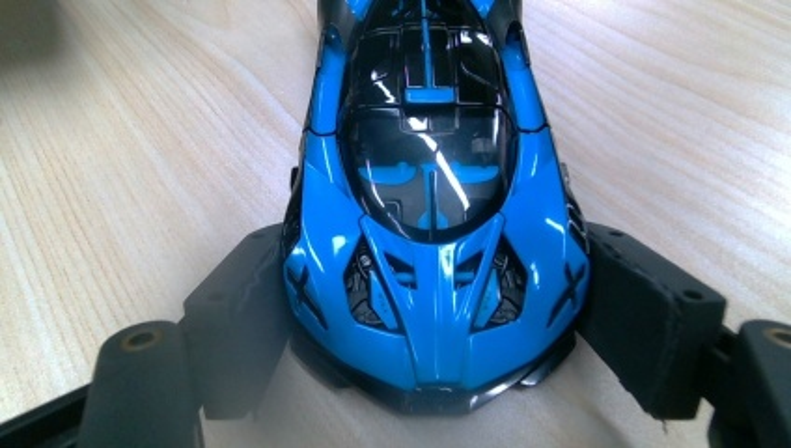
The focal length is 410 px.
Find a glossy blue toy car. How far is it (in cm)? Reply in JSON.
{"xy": [437, 269], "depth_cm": 7.2}
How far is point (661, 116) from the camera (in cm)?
13.6
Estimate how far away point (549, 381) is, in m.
0.096
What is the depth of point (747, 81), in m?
0.143
